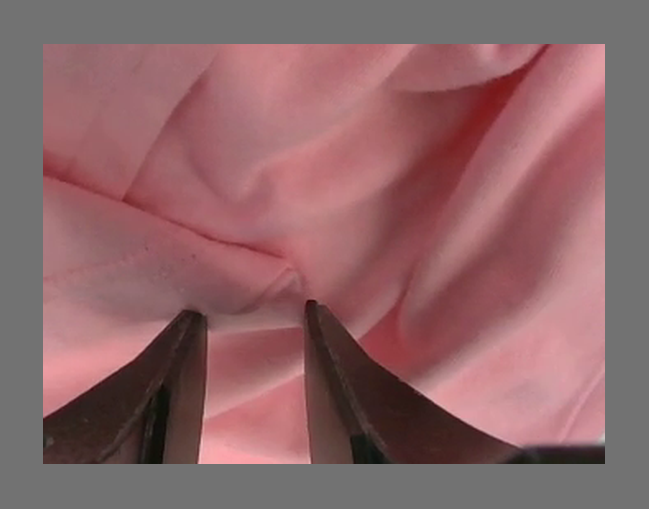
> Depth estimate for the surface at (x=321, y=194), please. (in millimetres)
~130 mm
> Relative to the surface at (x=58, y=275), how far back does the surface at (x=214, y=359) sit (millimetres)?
~25 mm
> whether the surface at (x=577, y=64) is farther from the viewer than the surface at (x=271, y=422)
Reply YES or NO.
NO
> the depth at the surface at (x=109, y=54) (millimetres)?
~101 mm
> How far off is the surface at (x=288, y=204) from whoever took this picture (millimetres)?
~131 mm
